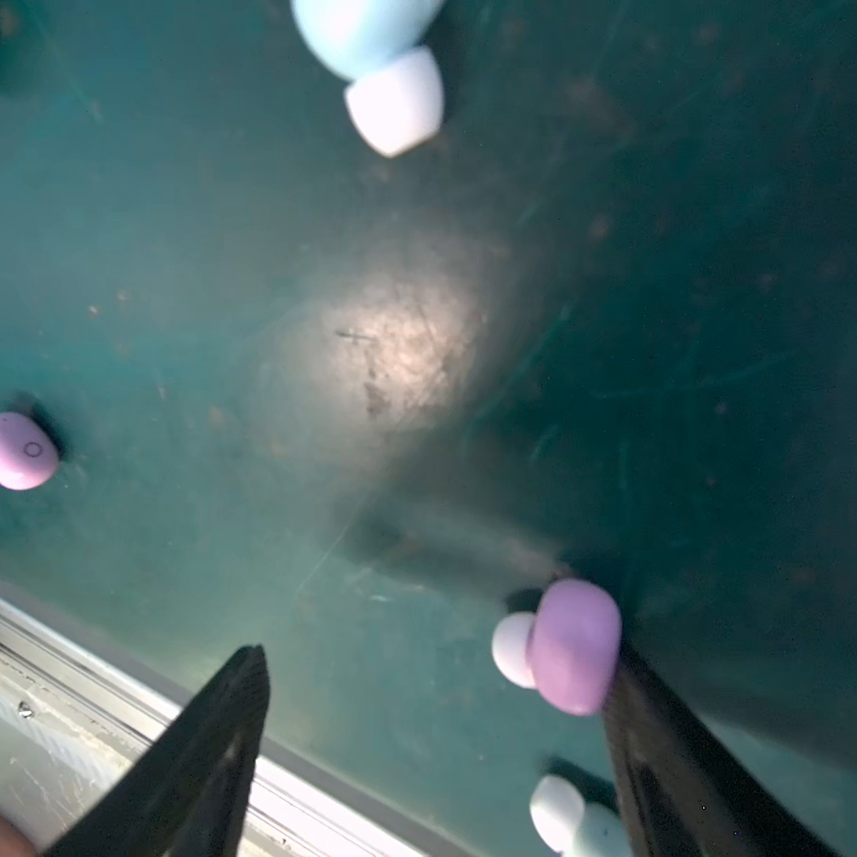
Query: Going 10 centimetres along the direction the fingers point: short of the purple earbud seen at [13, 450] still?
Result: No.
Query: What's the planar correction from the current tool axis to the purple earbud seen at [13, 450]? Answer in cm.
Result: Left: 12 centimetres, then up: 2 centimetres.
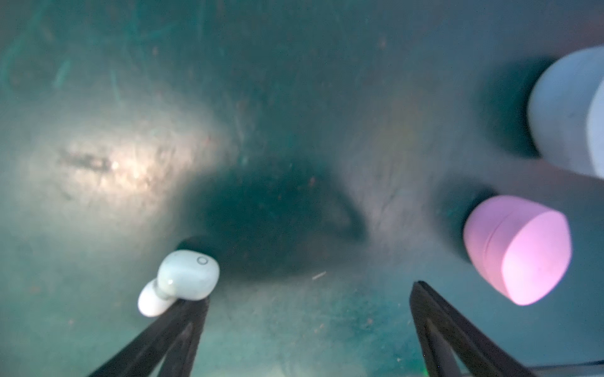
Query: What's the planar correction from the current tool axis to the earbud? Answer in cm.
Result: Left: 5 centimetres, then up: 2 centimetres.
